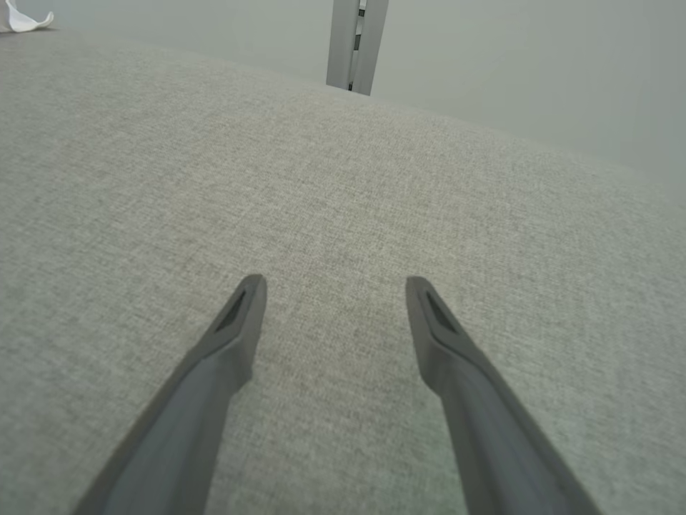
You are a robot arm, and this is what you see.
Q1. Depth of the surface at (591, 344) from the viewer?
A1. around 12.3 centimeters

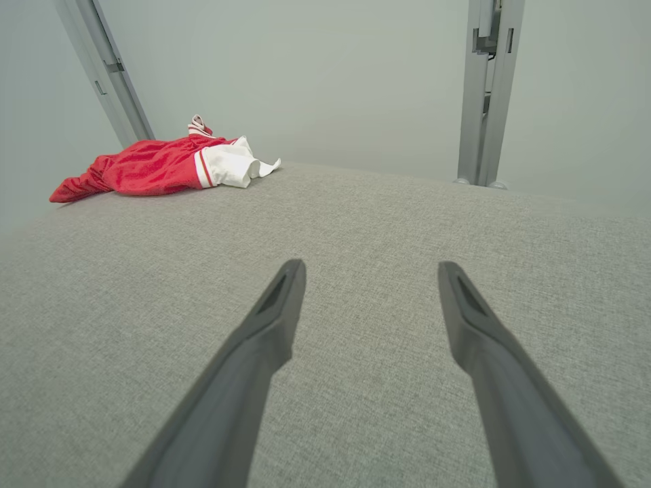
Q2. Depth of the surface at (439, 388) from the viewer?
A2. around 17.6 centimeters

